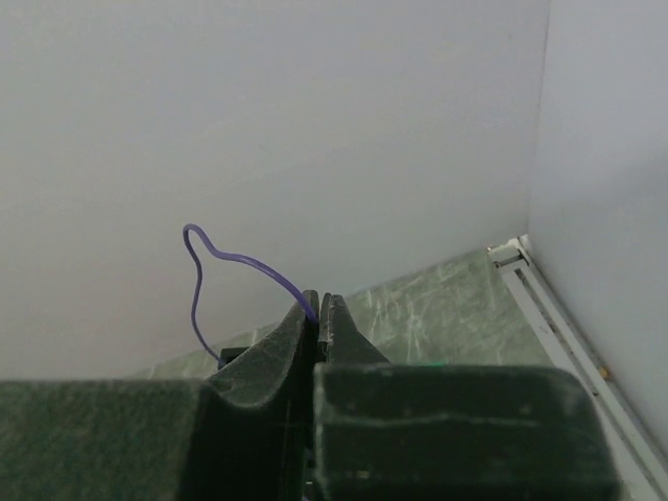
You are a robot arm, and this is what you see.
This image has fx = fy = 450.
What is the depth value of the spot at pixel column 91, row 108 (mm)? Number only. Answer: 352
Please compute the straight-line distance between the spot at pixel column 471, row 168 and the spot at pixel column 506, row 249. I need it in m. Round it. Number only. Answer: 0.16
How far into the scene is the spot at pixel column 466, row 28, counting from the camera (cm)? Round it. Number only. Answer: 37
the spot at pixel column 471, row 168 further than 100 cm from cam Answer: no
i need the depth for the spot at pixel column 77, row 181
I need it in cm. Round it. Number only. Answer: 40
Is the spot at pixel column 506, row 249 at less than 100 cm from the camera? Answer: yes
